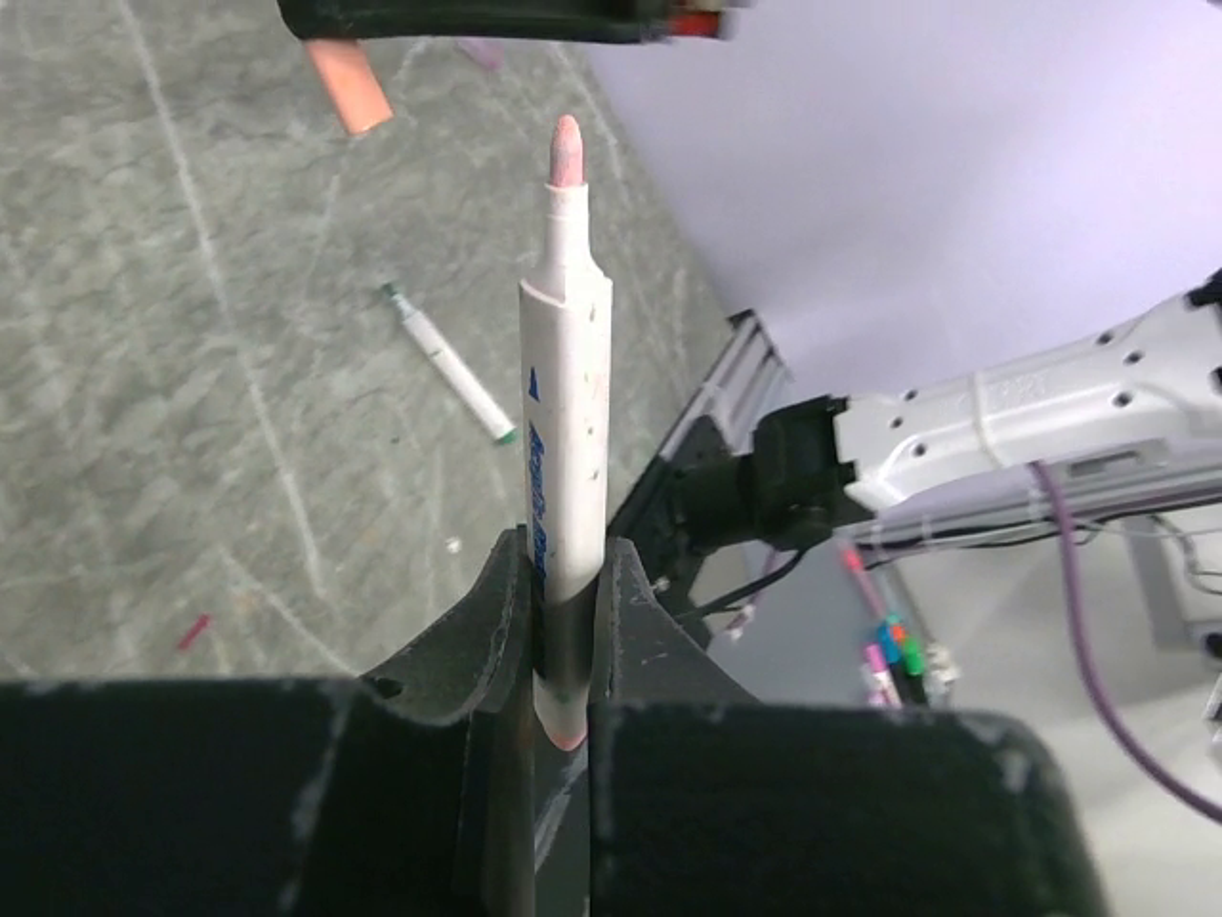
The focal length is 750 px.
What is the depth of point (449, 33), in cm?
16.5
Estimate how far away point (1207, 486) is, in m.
0.664
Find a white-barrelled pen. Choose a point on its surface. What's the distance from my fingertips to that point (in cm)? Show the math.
Where the fingertips would meet: at (578, 552), depth ≈ 14.9 cm
White-barrelled pen: at (566, 291), depth ≈ 9.3 cm
Ahead = object depth − fingertip depth = 9.3 − 14.9 = -5.6 cm
Right of the fingertips ≈ 0.1 cm
Down from the fingertips ≈ -3.9 cm
Distance = √(ahead² + right² + down²) = √((-5.6)² + 0.1² + (-3.9)²) = 6.8 cm
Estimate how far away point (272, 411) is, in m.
0.338
